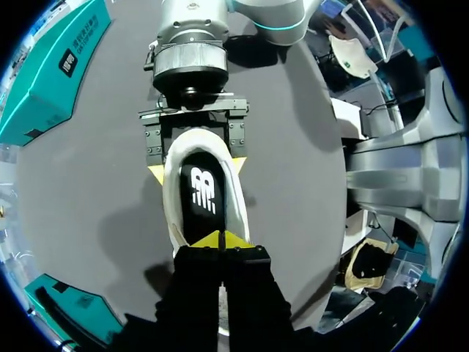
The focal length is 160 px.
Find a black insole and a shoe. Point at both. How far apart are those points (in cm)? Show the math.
Black insole: at (202, 176), depth ≈ 18.9 cm
Shoe: at (204, 203), depth ≈ 19.1 cm
Gap across the image ≈ 3.4 cm
Depth gap = 19.1 - 18.9 = 0.2 cm
Distance = √(gap across the image² + depth gap²) = √(3.4² + 0.2²) = 3.4 cm
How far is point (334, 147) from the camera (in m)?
0.300
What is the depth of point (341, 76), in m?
1.280
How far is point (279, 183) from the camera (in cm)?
26.4
